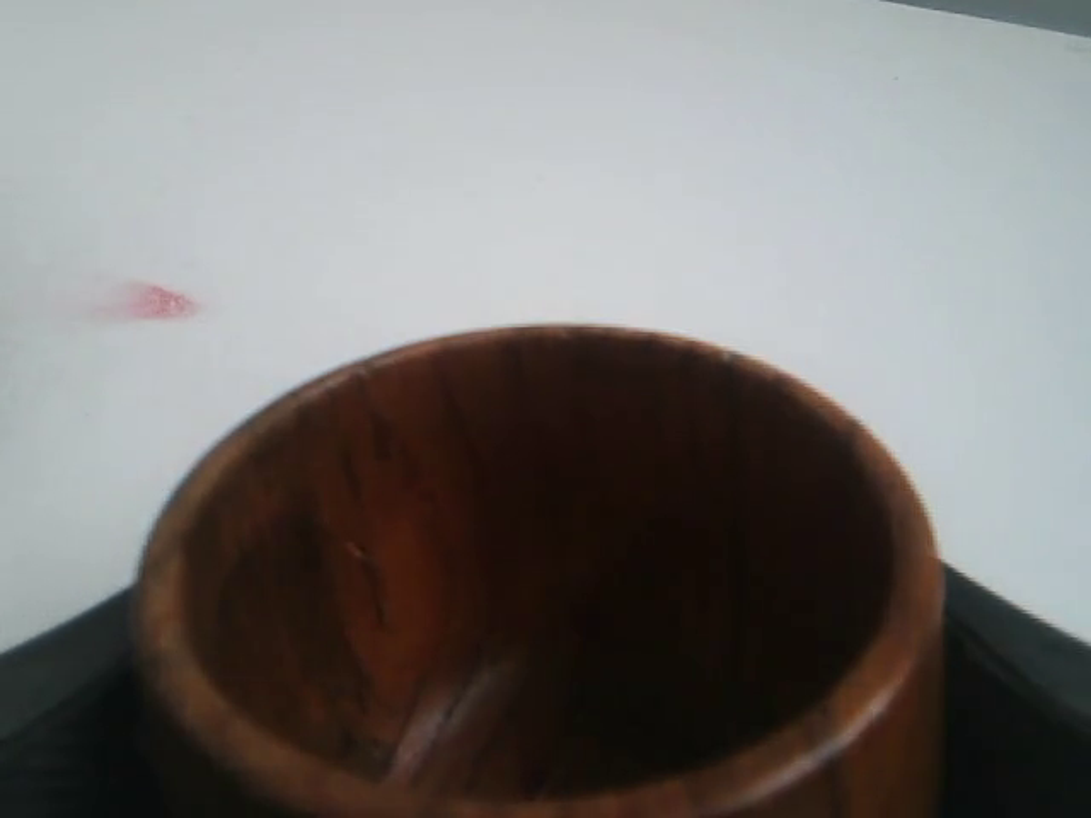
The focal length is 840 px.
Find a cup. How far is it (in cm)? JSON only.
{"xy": [546, 564], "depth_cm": 12.2}
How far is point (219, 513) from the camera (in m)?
0.089
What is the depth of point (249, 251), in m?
0.227
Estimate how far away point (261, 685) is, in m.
0.093
